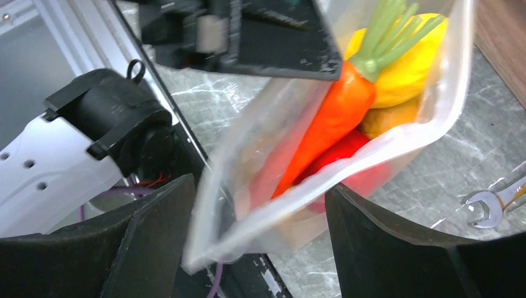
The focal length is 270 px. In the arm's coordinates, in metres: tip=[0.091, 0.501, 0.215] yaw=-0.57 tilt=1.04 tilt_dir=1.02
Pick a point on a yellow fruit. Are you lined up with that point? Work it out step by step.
Yellow fruit: at (401, 81)
Spot straight below the gripper: (267, 188)
Gap right in the image ~ 0.094 m
Gap up in the image ~ 0.068 m
Image right, in the arm's axes = (cos(yaw), sin(yaw)) = (cos(-0.57), sin(-0.57)) = (0.842, -0.540)
Image up, in the arm's axes = (-sin(yaw), cos(yaw)) = (0.540, 0.842)
Move = gap right * image right + gap up * image up = 0.094 * (0.842, -0.540) + 0.068 * (0.540, 0.842) = (0.116, 0.006) m
Goal = tip + move = (0.091, 0.501) + (0.116, 0.006) = (0.207, 0.507) m
Distance to move = sqrt(0.116**2 + 0.006**2) = 0.116 m
Lined up (within 0.02 m)? 0.116 >= 0.02, so no
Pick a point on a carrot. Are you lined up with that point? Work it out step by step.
Carrot: at (391, 36)
Spot straight below the gripper: (267, 188)
Gap right in the image ~ 0.085 m
Gap up in the image ~ 0.094 m
Image right, in the arm's axes = (cos(yaw), sin(yaw)) = (cos(-0.57), sin(-0.57)) = (0.842, -0.540)
Image up, in the arm's axes = (-sin(yaw), cos(yaw)) = (0.540, 0.842)
Move = gap right * image right + gap up * image up = 0.085 * (0.842, -0.540) + 0.094 * (0.540, 0.842) = (0.122, 0.033) m
Goal = tip + move = (0.091, 0.501) + (0.122, 0.033) = (0.213, 0.534) m
Distance to move = sqrt(0.122**2 + 0.033**2) = 0.126 m
Lined up (within 0.02 m)? 0.126 >= 0.02, so no
